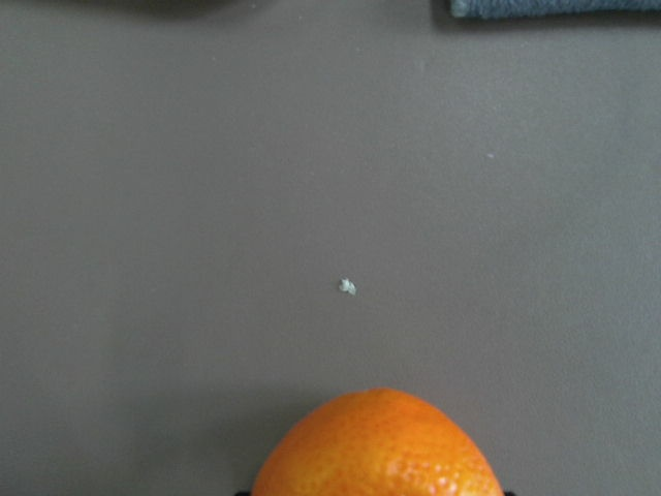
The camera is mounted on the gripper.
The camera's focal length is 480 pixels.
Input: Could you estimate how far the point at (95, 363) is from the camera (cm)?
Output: 17.5
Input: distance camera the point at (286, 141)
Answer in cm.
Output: 18.4
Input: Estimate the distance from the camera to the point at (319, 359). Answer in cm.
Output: 17.0
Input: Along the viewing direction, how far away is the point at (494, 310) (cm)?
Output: 17.0
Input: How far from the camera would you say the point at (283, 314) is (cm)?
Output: 17.4
